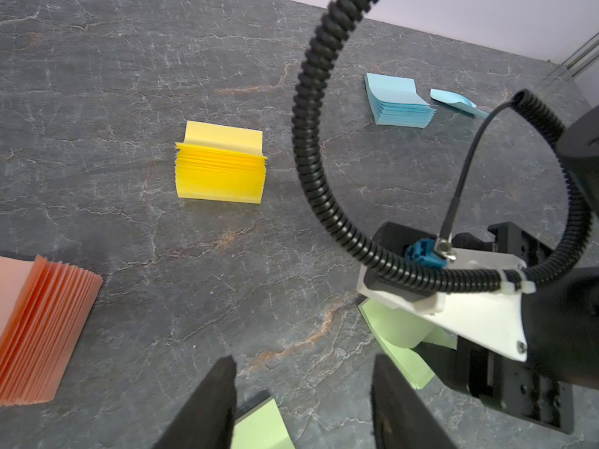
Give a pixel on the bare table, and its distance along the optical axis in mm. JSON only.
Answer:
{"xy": [150, 267], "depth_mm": 237}

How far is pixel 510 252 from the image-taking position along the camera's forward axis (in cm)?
15.7

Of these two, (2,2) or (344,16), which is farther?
(2,2)

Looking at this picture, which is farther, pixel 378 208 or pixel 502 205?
pixel 502 205

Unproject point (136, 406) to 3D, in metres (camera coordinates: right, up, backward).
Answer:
(-0.112, -0.116, -0.203)

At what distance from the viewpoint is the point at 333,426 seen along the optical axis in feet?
0.759

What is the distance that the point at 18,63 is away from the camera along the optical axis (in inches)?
10.59

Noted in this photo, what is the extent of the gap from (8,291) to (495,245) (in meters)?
0.316

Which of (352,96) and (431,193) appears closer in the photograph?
(431,193)

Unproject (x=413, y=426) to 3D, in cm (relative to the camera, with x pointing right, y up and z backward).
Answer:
(2.6, -4.3, -6.8)

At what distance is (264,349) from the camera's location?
0.779 feet

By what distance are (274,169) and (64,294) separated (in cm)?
19.6

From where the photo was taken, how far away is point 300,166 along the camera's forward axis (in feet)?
0.335

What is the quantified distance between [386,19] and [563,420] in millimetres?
525

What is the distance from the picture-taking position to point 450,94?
420 millimetres

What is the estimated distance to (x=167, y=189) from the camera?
264 mm

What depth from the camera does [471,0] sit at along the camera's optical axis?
465 mm

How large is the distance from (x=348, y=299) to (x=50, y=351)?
0.721 ft
